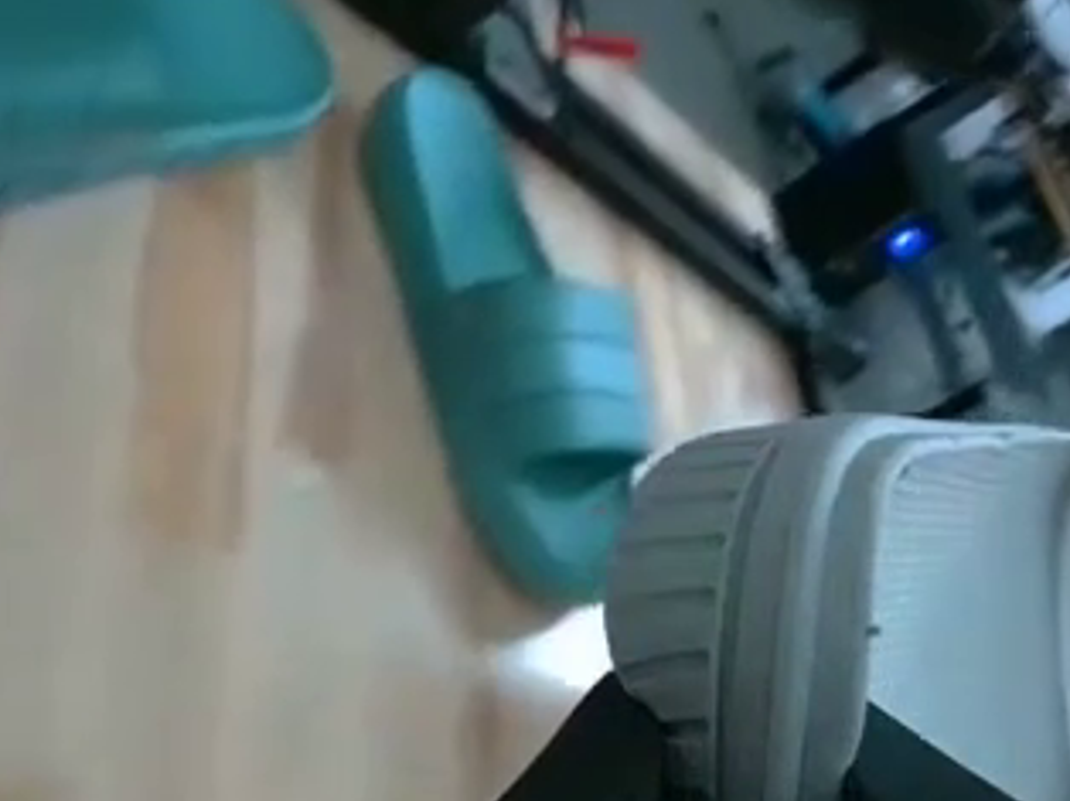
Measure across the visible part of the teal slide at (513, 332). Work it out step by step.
True span ≈ 9.9 cm
Edge pixels: (421, 360), (627, 300)
Span in the image = √((627 - 421)² + (360 - 300)²) = 215 px
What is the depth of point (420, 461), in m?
0.45
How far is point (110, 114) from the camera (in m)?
0.33
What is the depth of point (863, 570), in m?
0.10
